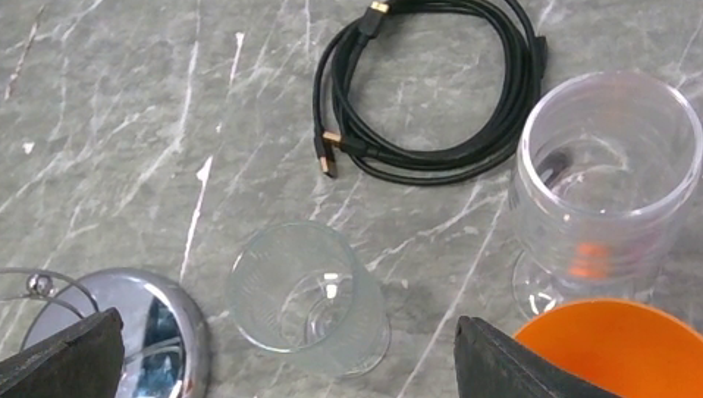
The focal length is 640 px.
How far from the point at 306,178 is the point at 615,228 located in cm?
26.9

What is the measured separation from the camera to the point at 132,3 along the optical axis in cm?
57.5

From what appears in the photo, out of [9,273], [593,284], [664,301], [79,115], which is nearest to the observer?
[593,284]

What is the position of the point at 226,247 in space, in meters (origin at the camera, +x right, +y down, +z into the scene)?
(-0.090, 0.035, 0.453)

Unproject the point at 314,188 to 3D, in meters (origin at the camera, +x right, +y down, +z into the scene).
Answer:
(-0.027, -0.007, 0.455)

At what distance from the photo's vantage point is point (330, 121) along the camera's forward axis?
47.2 centimetres

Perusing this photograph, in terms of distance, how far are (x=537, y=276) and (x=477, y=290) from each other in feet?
0.120

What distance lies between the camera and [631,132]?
243 millimetres

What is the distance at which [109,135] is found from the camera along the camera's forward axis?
521mm

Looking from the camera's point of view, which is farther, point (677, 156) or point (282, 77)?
point (282, 77)

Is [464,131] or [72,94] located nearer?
[464,131]

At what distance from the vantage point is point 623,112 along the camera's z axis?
0.243 metres

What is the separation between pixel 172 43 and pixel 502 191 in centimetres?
30.7

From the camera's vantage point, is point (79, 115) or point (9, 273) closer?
point (9, 273)

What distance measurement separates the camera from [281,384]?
0.403 m

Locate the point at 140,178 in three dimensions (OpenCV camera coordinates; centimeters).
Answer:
(-16.8, -1.6, 49.6)

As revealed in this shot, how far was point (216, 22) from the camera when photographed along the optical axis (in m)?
0.541

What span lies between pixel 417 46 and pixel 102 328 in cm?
39.2

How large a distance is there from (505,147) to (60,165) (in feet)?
1.170

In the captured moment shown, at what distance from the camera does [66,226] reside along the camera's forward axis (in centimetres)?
49.4

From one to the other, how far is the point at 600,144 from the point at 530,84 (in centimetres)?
19.0

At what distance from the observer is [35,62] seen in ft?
1.893

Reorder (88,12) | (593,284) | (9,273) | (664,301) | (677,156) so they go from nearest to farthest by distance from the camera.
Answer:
(677,156) < (593,284) < (664,301) < (9,273) < (88,12)
